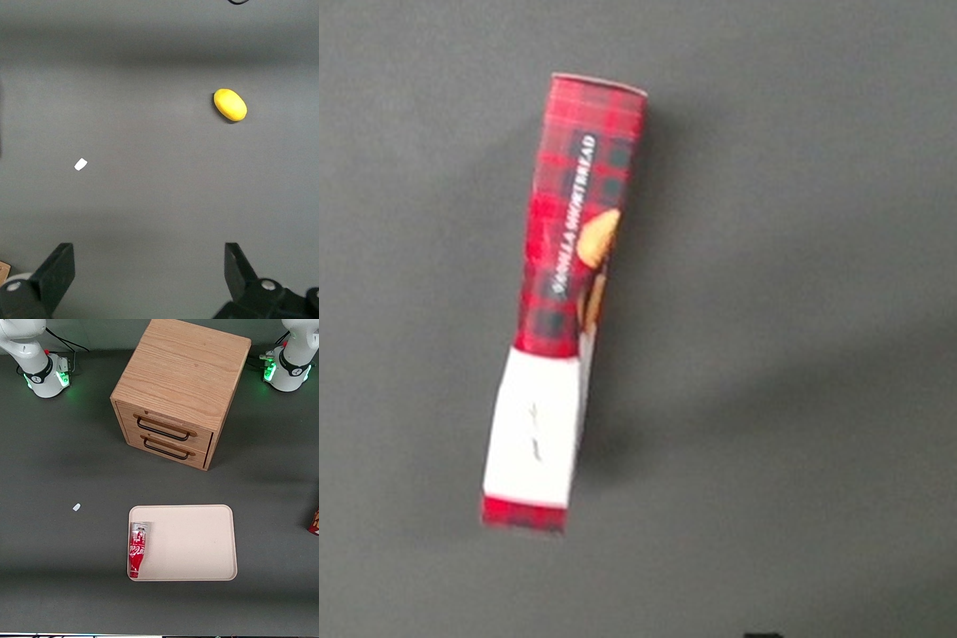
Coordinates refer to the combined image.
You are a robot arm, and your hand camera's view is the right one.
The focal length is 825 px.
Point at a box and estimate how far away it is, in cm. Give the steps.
Pixel: (565, 304)
Endpoints: (513, 527), (601, 82)
Apparent size = √((601 - 513)² + (527 - 82)²) = 454 px
Real size ≈ 20.1 cm
Depth = focal length × real size / apparent size = 825 × 20.1 / 454 = 36.5 cm
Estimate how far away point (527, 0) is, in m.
0.424
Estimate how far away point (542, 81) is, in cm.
43.3
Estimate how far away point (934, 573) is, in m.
0.488
